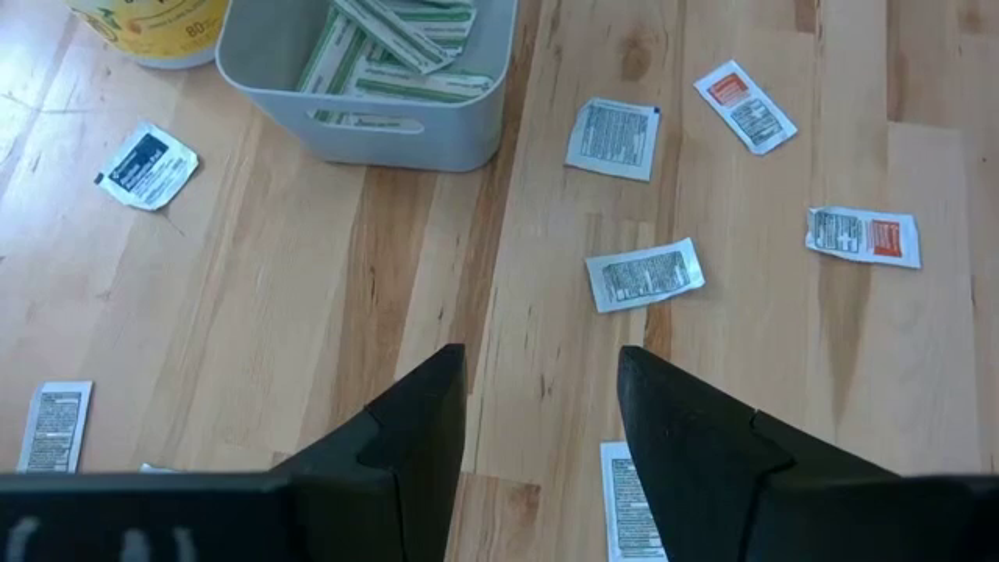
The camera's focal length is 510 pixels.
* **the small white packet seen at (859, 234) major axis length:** 0.061 meters
